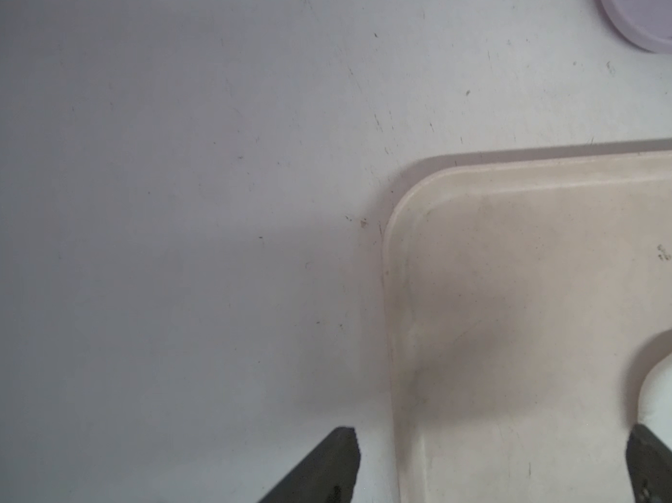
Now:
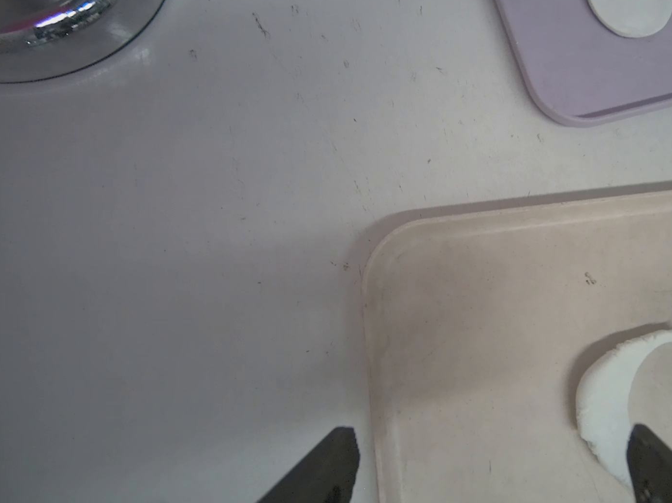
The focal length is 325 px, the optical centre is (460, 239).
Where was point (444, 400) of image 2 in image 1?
[477, 390]
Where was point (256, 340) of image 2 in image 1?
[255, 305]
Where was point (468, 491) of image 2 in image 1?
[502, 495]
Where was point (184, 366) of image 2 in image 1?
[172, 332]
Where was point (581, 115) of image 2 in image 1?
[669, 39]
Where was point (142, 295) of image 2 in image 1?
[121, 246]
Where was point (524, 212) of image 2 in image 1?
[588, 164]
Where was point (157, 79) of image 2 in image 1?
out of view
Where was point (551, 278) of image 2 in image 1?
[616, 250]
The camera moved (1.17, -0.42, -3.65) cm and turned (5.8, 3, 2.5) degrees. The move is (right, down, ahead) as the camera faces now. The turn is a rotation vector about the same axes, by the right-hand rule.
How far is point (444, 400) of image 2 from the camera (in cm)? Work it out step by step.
In image 1: (477, 390)
Lens distortion: small, but non-square pixels can throw off triangulation
Depth ≈ 17.3 cm
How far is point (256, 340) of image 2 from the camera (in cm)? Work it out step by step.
In image 1: (255, 305)
Lens distortion: small, but non-square pixels can throw off triangulation
Depth ≈ 16.7 cm
